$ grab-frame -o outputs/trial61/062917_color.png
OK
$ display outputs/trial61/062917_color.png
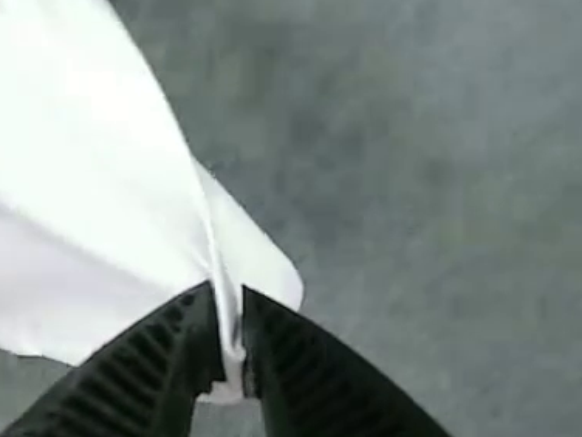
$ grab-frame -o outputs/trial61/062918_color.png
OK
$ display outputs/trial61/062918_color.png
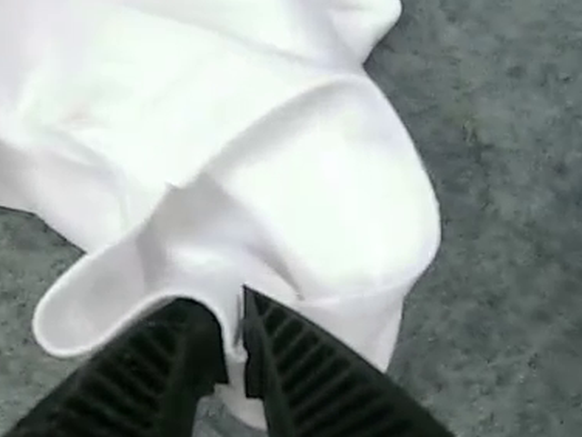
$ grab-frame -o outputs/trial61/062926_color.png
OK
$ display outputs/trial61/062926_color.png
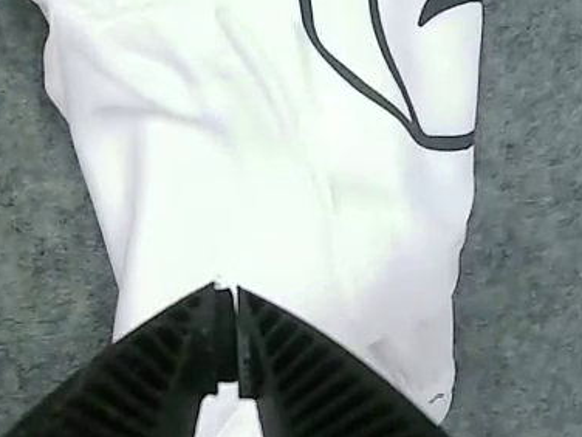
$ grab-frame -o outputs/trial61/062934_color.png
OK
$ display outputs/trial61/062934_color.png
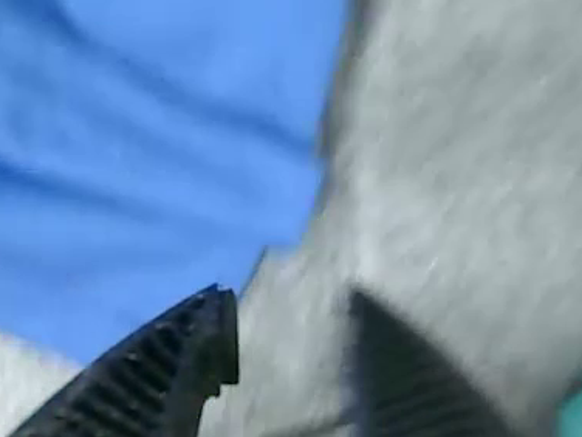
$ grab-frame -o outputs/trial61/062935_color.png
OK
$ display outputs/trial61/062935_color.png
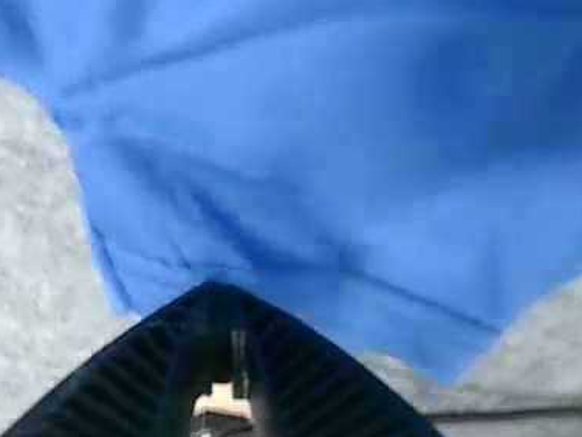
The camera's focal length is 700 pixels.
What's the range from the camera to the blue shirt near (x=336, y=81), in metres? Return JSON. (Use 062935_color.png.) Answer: {"value_m": 0.129}
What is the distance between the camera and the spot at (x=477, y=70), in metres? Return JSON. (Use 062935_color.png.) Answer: {"value_m": 0.126}
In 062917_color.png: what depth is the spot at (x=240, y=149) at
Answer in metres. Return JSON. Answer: {"value_m": 0.250}
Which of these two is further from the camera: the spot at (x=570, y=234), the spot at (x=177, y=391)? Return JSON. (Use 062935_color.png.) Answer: {"value": "spot at (x=570, y=234)"}
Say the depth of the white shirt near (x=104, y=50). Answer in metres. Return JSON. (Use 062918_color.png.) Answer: {"value_m": 0.144}
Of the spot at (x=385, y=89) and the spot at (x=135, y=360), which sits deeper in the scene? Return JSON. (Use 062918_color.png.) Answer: {"value": "spot at (x=385, y=89)"}
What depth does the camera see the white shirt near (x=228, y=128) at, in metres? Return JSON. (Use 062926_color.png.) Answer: {"value_m": 0.204}
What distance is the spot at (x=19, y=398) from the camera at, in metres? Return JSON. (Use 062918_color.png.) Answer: {"value_m": 0.175}
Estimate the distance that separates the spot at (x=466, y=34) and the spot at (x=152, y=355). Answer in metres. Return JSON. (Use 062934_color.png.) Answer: {"value_m": 0.112}
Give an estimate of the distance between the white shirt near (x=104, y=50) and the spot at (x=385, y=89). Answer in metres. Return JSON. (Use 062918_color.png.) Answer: {"value_m": 0.064}
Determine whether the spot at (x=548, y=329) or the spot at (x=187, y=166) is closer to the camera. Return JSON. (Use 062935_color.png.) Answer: {"value": "spot at (x=187, y=166)"}
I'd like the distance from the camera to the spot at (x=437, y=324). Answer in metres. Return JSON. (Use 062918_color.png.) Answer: {"value_m": 0.181}
